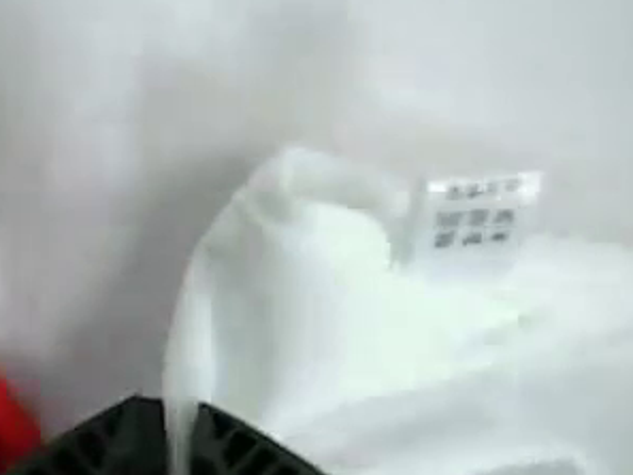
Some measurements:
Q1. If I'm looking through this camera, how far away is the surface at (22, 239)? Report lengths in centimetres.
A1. 14.3cm

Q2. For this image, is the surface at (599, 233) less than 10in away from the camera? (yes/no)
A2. yes

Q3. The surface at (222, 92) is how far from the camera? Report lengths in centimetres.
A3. 13.8cm

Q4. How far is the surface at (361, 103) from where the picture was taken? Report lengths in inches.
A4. 5.6in

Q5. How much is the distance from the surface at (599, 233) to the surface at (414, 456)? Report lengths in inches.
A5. 1.8in

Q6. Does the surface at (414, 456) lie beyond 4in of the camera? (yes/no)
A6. yes

